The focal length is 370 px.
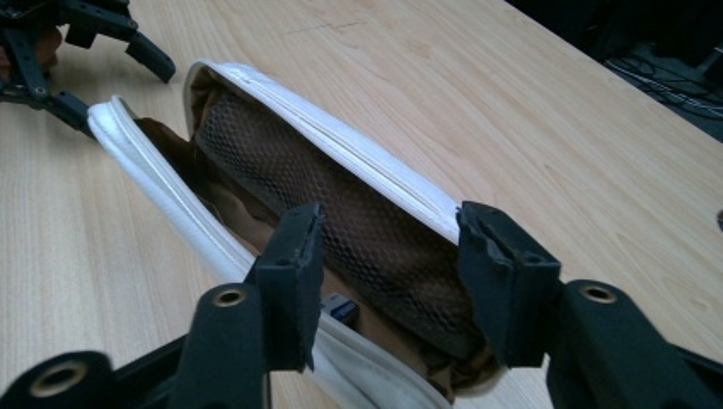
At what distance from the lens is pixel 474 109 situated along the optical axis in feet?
1.126

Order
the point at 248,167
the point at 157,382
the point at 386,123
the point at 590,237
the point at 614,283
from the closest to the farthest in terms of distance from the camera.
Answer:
the point at 157,382 < the point at 248,167 < the point at 614,283 < the point at 590,237 < the point at 386,123

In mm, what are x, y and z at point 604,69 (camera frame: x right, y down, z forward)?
(270, -151, 405)

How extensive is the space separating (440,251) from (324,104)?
0.712ft

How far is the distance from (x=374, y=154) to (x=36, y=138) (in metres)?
0.286

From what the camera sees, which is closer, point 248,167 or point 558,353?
point 558,353

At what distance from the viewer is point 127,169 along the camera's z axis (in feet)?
0.484

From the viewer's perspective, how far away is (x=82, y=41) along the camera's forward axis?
31.2 cm

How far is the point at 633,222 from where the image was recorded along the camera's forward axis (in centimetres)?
27.6

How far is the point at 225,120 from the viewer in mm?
200

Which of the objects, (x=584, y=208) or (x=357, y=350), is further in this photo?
(x=584, y=208)

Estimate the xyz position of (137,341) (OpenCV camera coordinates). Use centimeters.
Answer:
(-12.1, 7.4, 20.0)

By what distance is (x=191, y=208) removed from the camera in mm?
126

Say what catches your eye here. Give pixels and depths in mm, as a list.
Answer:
- open pouch (341,162): 151 mm

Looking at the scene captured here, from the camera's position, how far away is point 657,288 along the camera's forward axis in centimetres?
24.3

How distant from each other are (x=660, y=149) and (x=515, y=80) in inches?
5.63

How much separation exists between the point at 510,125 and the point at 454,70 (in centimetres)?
9.0

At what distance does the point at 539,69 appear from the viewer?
1.293ft
